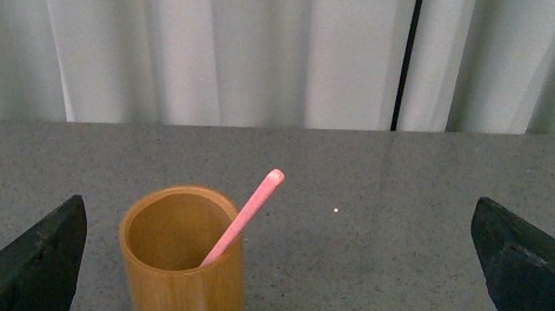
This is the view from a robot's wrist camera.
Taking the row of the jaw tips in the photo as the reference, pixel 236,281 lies below it.
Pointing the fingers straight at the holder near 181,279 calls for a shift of 39 millimeters to the left and 160 millimeters down.
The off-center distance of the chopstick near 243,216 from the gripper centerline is 2 millimeters to the left.
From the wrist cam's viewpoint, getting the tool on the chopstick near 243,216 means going down.
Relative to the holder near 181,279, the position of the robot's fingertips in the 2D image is higher.
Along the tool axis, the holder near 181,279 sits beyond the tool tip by 112 millimeters.
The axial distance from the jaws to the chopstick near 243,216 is 113 millimeters.
